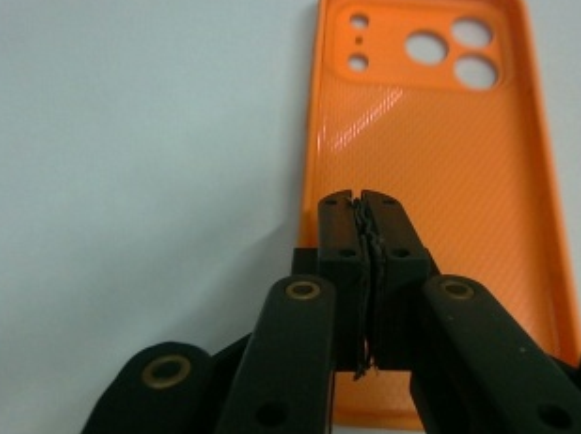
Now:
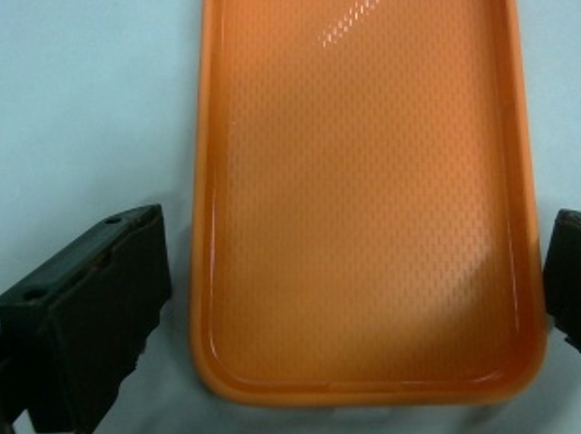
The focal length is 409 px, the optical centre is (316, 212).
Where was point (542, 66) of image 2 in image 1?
[567, 167]
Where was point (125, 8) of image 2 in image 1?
[243, 98]
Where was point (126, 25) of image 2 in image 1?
[244, 110]
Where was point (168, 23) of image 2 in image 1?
[276, 112]
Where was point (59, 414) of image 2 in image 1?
on the gripper
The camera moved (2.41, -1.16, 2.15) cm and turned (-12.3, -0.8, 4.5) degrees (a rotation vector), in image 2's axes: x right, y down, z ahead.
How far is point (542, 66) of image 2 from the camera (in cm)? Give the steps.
Same point in image 1: (567, 167)
Lens distortion: small
Corrected for the turn = (567, 167) rotated by (12.3, 0.8, -4.5) degrees = (581, 52)
Shift in x = 581 − 542 = 39 px
Pixels from centre = 581 − 316 = 265 px
Depth = (focal length × move right − pixels from centre × move ahead) ÷ shift = (409 × 2.41 − 265 × 2.15) ÷ 39 = (985.69 − 569.75) ÷ 39 = 415.94 ÷ 39 = 10.7 cm
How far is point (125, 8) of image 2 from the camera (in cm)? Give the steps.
Same point in image 1: (243, 98)
Lens distortion: small
Corrected for the turn = (243, 98) rotated by (12.3, 0.8, -4.5) degrees = (230, 3)
Shift in x = 230 − 125 = 105 px
Pixels from centre = 230 − 316 = -86 px
Depth = (focal length × move right − pixels from centre × move ahead) ÷ shift = (409 × 2.41 − (-86) × 2.15) ÷ 105 = (985.69 − (-184.9)) ÷ 105 = 1170.59 ÷ 105 = 11.1 cm
